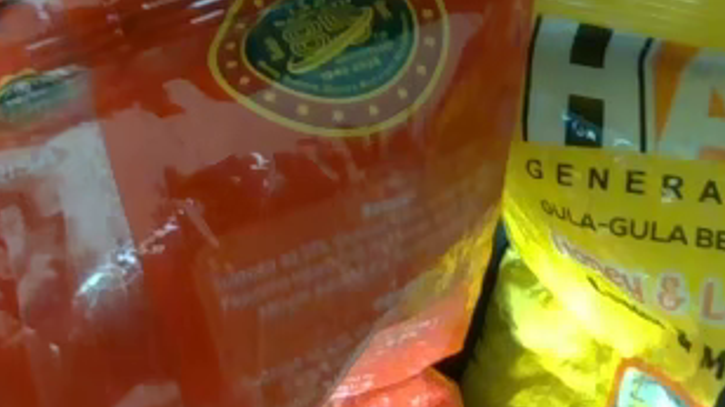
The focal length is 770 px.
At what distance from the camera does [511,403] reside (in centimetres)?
14.7

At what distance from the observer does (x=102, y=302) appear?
0.09 meters

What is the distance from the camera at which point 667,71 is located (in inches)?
4.38

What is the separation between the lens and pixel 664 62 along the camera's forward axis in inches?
4.38

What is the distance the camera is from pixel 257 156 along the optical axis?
0.09 m

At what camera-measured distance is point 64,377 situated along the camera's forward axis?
0.09 meters

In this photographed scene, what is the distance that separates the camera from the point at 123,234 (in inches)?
3.42
